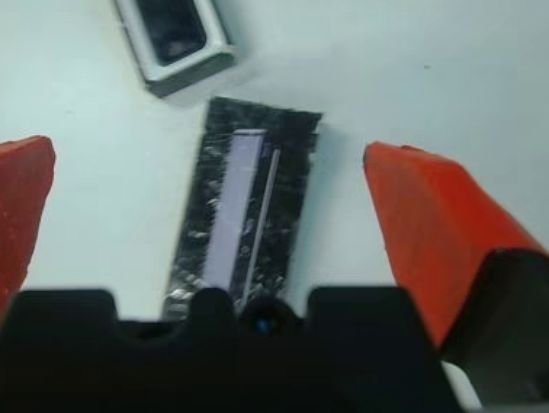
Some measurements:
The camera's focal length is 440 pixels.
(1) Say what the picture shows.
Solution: A gripper with orange-red fingers is positioned over a black rectangular item on a pale surface, with another light-and-dark object near the top edge.
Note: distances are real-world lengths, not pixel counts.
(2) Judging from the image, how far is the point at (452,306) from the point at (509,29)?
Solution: Around 179 millimetres.
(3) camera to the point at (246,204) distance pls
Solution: Around 193 millimetres.
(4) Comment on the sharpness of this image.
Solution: Somewhat blurry and soft
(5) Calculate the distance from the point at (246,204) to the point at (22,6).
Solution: Around 186 millimetres.
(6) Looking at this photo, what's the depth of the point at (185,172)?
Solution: Around 224 millimetres.
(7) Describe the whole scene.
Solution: A flat black rectangular item with a pale lilac strip and a thin light line along it lies on a whitish surface. Above it, partly cut off by the top edge, is a light-framed object with a dark face. Orange-red gripper fingers come in from the left and right, and dark gripper parts fill the bottom of the view.
